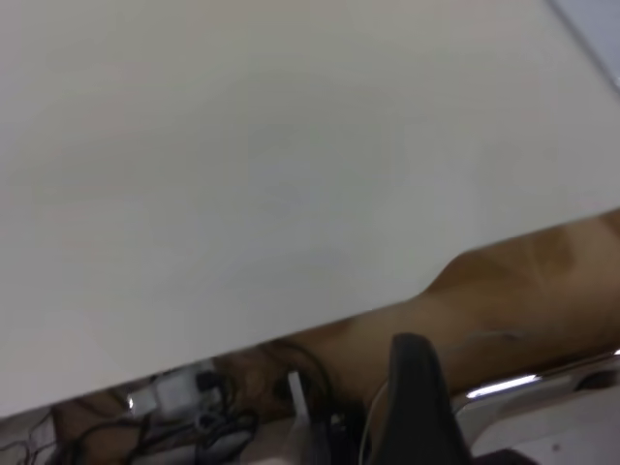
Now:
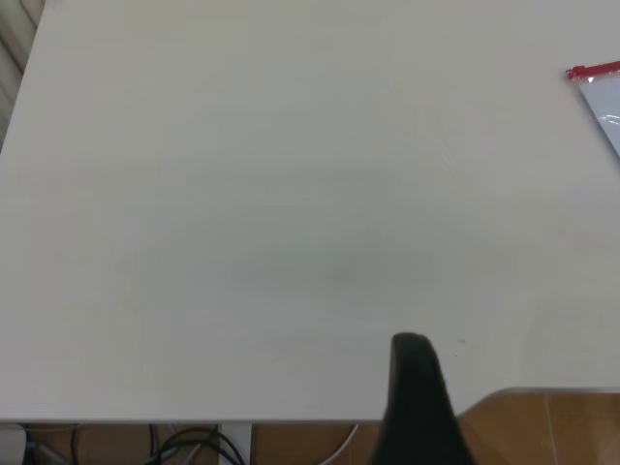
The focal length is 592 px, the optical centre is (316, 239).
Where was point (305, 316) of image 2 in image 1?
[260, 238]
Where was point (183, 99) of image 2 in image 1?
[54, 31]
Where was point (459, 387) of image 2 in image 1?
[422, 263]
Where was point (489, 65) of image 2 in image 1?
out of view
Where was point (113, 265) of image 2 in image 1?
[53, 241]
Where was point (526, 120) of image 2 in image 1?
out of view
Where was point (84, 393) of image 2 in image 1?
[75, 372]
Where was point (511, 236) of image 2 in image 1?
[442, 95]
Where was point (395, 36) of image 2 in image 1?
out of view
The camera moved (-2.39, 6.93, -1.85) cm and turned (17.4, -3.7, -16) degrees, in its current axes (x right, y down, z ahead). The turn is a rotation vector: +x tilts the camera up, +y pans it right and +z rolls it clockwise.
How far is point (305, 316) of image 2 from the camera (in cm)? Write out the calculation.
Same point in image 1: (260, 238)
Lens distortion: small
Corrected for the turn = (260, 238) rotated by (-17.4, 3.7, 16) degrees = (273, 410)
Disparity in y = 410 − 316 = 94 px
Pixels from centre = 410 − 239 = 171 px
Depth = (focal length × move down − pixels from centre × move ahead) ÷ disparity = (592 × 6.93 − 171 × (-1.85)) ÷ 94 = (4102.56 − (-316.35)) ÷ 94 = 4418.91 ÷ 94 = 47.0 cm
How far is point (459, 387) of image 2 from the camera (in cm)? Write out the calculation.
Same point in image 1: (422, 263)
Lens distortion: small
Corrected for the turn = (422, 263) rotated by (-17.4, 3.7, 16) degrees = (432, 488)
Disparity in y = 488 − 387 = 101 px
Pixels from centre = 488 − 239 = 249 px
Depth = (focal length × move down − pixels from centre × move ahead) ÷ disparity = (592 × 6.93 − 249 × (-1.85)) ÷ 101 = (4102.56 − (-460.65)) ÷ 101 = 4563.21 ÷ 101 = 45.2 cm
